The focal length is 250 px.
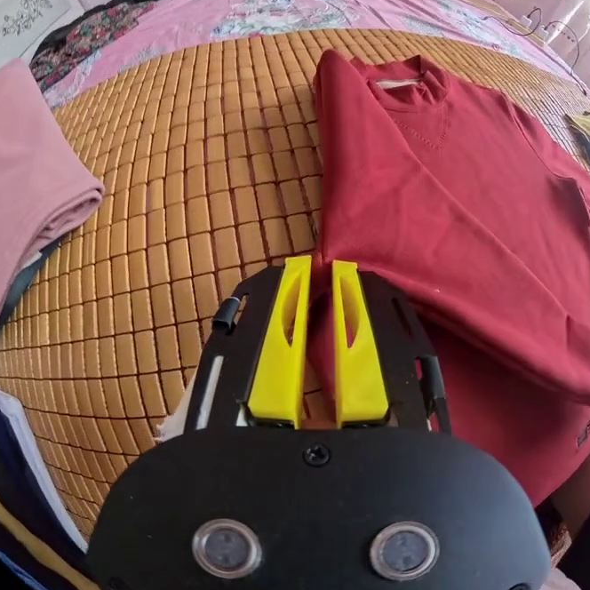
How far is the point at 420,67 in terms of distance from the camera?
0.789ft

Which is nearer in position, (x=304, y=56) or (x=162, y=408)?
(x=162, y=408)

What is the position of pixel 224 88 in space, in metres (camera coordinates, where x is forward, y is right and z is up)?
(0.256, -0.106, 0.270)

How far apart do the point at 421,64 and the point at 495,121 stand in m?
0.15

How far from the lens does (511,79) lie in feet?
0.86

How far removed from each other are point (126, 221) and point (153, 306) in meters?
0.10

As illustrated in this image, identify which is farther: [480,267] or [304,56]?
[304,56]

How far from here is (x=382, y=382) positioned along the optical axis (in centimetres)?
7.0

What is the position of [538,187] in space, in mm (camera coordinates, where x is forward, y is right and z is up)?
(219, 341, 139)

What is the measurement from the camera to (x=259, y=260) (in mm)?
218

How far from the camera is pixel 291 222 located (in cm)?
22.3

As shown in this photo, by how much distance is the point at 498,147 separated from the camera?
23.0cm

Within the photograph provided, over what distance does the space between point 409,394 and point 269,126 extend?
0.945 ft

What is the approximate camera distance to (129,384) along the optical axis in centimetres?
20.1

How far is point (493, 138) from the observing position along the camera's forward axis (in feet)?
0.76

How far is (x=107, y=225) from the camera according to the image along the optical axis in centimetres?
22.7

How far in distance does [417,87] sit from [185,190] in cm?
32.2

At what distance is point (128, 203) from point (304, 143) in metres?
0.21

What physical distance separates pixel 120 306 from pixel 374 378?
24.1 cm

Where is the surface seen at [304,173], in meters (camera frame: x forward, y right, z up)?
(0.231, 0.007, 0.121)
